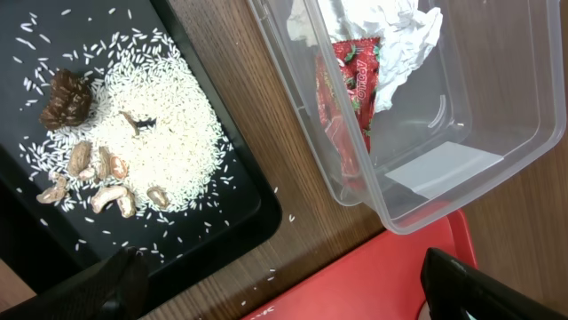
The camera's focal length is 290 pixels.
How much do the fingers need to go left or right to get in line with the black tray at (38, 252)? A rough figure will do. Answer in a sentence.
The lateral move that lines the hand up with the black tray is 20 cm left.

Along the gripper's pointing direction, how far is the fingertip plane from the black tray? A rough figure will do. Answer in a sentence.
Looking down the gripper's axis, the fingertips are behind the black tray by 10 cm.

